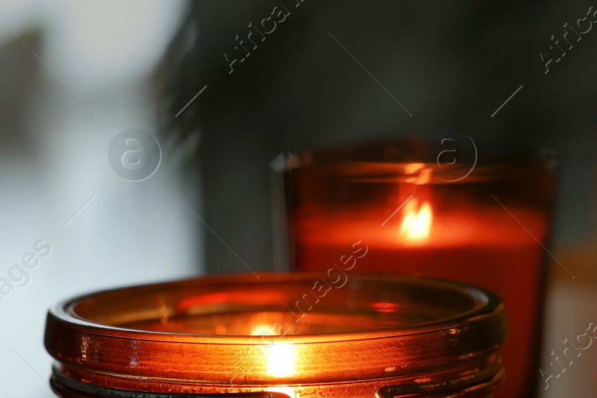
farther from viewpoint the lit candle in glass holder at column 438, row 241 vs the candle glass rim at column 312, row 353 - The lit candle in glass holder
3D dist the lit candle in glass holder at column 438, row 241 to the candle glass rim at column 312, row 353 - 16.1 cm
